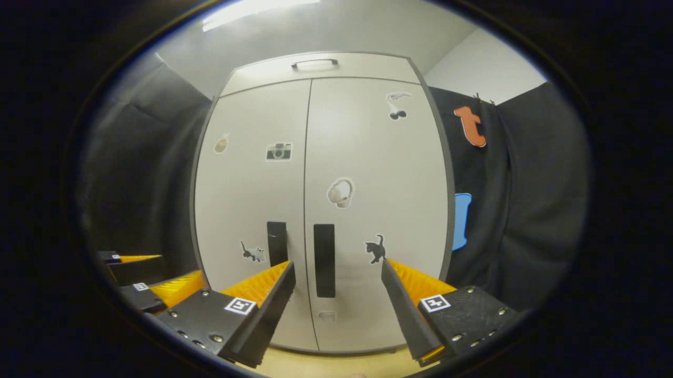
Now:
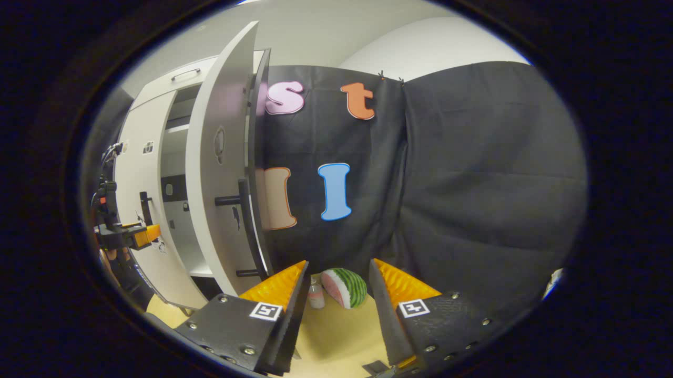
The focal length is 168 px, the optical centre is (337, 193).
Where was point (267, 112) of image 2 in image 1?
hidden
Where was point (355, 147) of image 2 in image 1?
[475, 176]
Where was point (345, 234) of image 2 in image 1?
[456, 264]
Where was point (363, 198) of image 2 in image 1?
[478, 229]
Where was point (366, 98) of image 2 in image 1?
[476, 124]
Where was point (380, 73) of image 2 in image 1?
[476, 96]
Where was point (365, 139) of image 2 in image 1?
[482, 168]
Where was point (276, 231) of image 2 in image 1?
hidden
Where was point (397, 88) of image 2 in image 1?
[494, 112]
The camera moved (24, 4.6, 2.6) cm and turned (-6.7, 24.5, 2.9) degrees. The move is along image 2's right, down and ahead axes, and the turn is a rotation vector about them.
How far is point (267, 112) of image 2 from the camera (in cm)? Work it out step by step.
Match in image 1: hidden, so can't triangulate
Depth by eye ≈ 58.5 cm
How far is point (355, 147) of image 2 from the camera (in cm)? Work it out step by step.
Match in image 1: (475, 176)
Lens distortion: too large to triangulate
Depth by eye ≈ 72.0 cm
